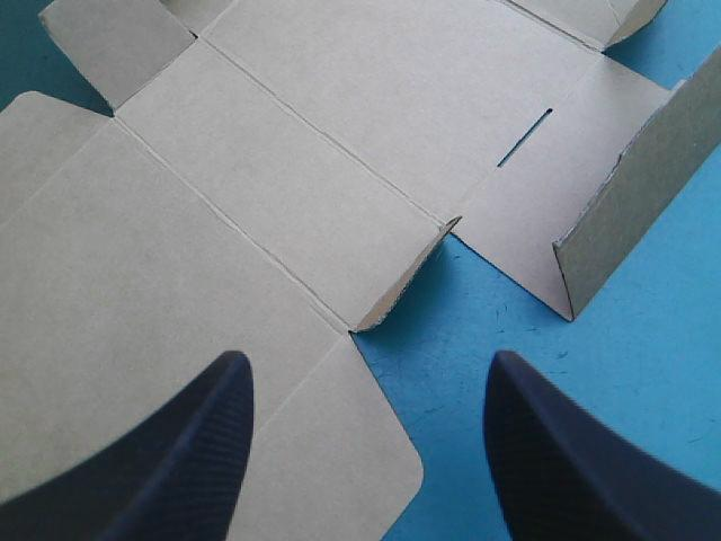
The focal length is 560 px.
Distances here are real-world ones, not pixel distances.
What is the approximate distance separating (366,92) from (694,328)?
0.925ft

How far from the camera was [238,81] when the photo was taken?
46.4 centimetres

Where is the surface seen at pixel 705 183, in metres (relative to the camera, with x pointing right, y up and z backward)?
(0.232, 0.041, -0.377)

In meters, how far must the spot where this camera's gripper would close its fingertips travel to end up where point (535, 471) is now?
0.041

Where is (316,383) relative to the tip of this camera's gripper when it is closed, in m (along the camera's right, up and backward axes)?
(-0.030, -0.061, -0.248)

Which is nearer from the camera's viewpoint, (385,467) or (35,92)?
(385,467)

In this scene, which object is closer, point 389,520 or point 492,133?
point 389,520

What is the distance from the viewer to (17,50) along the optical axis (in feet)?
1.678

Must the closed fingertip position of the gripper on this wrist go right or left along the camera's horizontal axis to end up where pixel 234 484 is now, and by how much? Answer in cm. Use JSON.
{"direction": "left", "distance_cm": 2.6}

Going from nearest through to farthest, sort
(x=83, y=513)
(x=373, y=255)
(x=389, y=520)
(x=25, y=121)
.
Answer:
1. (x=83, y=513)
2. (x=389, y=520)
3. (x=373, y=255)
4. (x=25, y=121)

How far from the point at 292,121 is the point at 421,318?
18.9 cm

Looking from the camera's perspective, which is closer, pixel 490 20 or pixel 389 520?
pixel 389 520

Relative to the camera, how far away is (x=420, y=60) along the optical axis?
17.57 inches

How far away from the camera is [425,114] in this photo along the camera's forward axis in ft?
1.408

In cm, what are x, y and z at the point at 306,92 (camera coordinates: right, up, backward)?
(-4.3, 12.3, -45.1)

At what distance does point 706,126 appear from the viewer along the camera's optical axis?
345mm

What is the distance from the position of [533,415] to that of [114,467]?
0.209ft

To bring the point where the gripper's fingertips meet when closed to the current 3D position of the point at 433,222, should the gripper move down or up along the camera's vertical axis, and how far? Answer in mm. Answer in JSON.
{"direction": "up", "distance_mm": 48}

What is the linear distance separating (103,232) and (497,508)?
340 millimetres

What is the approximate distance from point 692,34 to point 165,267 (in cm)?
42.8

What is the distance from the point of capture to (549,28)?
437mm

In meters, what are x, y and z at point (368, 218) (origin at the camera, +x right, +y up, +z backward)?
(0.007, 0.019, -0.406)

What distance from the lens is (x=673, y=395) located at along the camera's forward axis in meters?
0.338

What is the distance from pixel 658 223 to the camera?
14.69 inches

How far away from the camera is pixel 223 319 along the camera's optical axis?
1.297 feet

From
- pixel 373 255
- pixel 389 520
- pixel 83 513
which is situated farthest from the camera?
pixel 373 255
